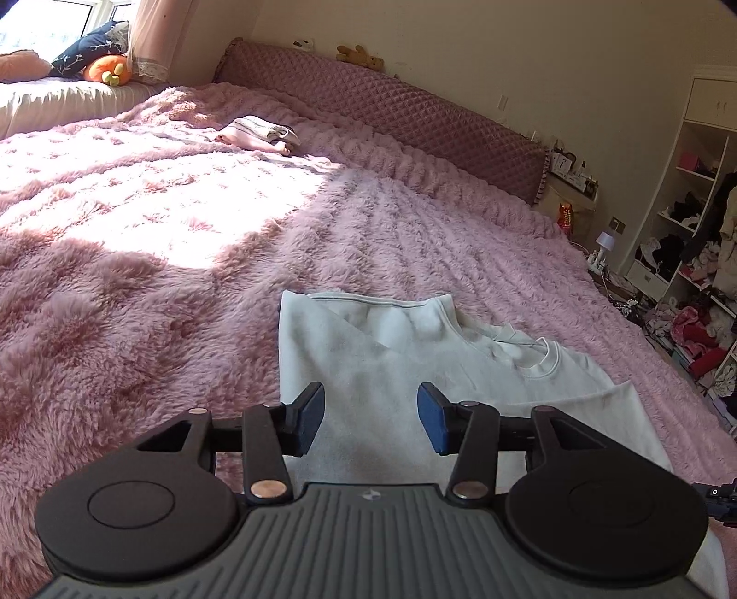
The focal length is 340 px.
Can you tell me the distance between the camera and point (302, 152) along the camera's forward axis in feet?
4.092

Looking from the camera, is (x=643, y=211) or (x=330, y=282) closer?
(x=330, y=282)

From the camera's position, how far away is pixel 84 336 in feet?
0.590

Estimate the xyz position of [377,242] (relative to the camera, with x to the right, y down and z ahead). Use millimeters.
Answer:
(17, -114, 569)

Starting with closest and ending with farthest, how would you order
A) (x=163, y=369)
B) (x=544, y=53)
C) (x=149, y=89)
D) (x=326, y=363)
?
(x=163, y=369) < (x=326, y=363) < (x=149, y=89) < (x=544, y=53)

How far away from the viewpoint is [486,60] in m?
1.645

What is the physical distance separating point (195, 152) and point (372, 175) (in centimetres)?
72.0

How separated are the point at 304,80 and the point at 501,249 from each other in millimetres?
1481

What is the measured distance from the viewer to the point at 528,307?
1.864 ft

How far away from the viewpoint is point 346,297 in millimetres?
354

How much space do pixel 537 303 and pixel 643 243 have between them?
2395 mm

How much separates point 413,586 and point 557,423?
68mm

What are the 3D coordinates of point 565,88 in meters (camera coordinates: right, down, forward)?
(1.308, -1.467, 1.645)

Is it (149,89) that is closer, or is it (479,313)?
(479,313)

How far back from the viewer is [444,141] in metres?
1.693

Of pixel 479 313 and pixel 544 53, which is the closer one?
pixel 479 313

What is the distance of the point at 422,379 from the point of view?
0.289m

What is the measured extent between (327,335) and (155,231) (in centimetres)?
23.4

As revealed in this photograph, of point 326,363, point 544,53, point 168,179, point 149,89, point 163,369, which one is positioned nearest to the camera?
point 163,369

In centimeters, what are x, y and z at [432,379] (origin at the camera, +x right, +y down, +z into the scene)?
(5.7, 6.0, 29.5)

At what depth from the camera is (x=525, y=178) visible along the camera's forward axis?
1746mm

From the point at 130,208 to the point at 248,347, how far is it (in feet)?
0.937

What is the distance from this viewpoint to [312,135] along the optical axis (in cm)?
135.4
